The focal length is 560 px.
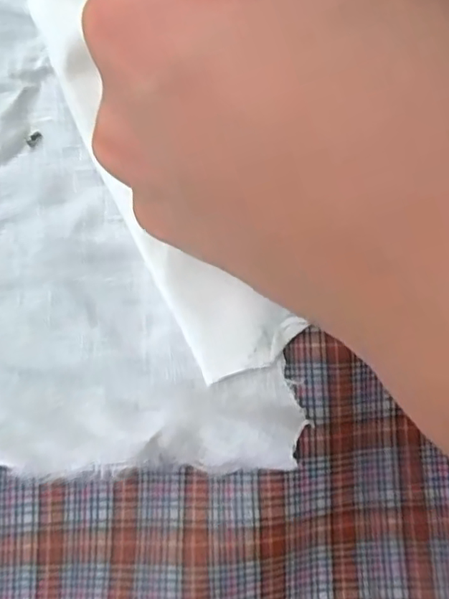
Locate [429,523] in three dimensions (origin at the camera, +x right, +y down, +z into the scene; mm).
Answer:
(56, 58, 164)

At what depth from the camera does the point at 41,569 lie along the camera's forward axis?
171mm

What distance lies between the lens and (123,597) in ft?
0.54

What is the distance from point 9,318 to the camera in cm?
16.6

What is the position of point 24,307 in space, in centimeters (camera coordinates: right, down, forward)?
(-5.6, 0.0, 16.6)

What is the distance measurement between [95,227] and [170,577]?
0.306 ft

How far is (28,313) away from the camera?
166 mm

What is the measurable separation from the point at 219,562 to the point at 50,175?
0.12 m

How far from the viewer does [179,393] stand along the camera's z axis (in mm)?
167

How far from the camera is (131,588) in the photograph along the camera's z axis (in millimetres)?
164

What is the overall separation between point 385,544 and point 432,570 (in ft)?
0.04

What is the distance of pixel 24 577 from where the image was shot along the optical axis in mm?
171

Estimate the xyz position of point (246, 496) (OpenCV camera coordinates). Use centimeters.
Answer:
(0.6, 4.8, 15.9)

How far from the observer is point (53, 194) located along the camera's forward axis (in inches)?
6.60

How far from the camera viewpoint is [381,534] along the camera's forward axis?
0.17 metres
